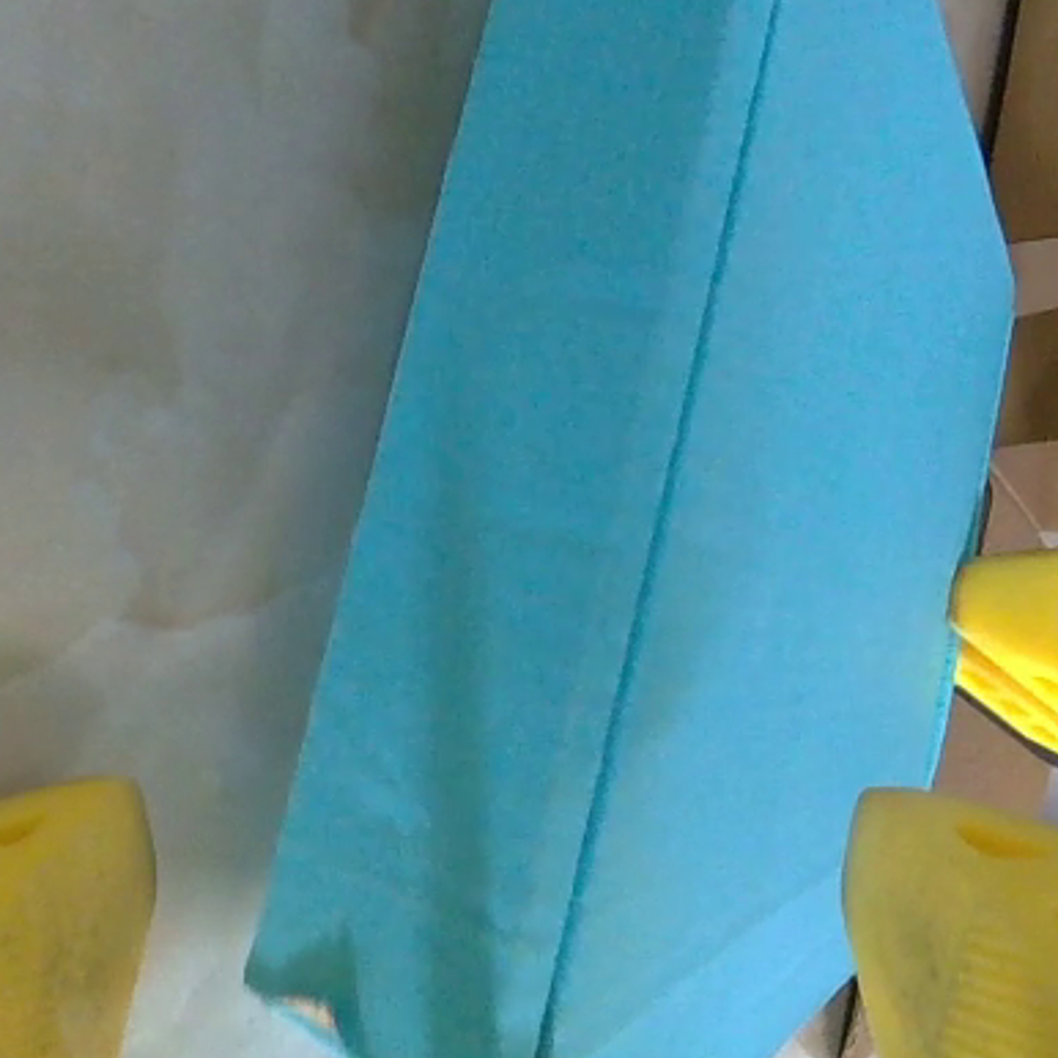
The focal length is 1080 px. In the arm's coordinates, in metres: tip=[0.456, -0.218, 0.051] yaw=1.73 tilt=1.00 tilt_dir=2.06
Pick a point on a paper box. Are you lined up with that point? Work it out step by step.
Paper box: at (675, 497)
Going straight down, the gripper lands at: (498, 838)
Gap right in the picture ≈ 0.014 m
Gap up in the picture ≈ 0.029 m
Picture right, in the arm's axes = (cos(yaw), sin(yaw)) = (cos(1.73), sin(1.73)) = (-0.159, 0.987)
Picture up, in the arm's axes = (-sin(yaw), cos(yaw)) = (-0.987, -0.159)
Move = gap right × picture right + gap up × picture up = 0.014 × (-0.159, 0.987) + 0.029 × (-0.987, -0.159) = (-0.031, 0.009) m
Target = tip + move = (0.456, -0.218) + (-0.031, 0.009) = (0.425, -0.209) m
Distance to move = √((-0.031)² + 0.009²) = 0.032 m
Lined up (within 0.02 m)? 0.032 ≥ 0.02, so no
